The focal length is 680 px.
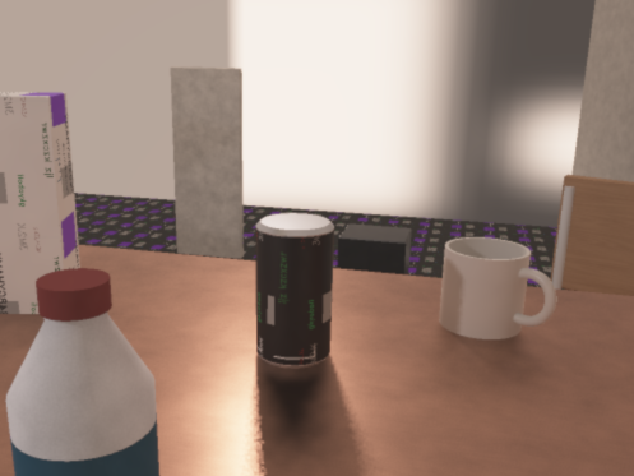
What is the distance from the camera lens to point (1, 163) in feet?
2.083

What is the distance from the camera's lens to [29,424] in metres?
0.267

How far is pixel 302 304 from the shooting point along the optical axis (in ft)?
1.833

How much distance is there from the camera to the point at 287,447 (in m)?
0.461

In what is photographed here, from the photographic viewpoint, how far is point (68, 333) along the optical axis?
0.273 meters

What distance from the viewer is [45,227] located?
2.146ft

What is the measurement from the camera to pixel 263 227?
0.557 meters
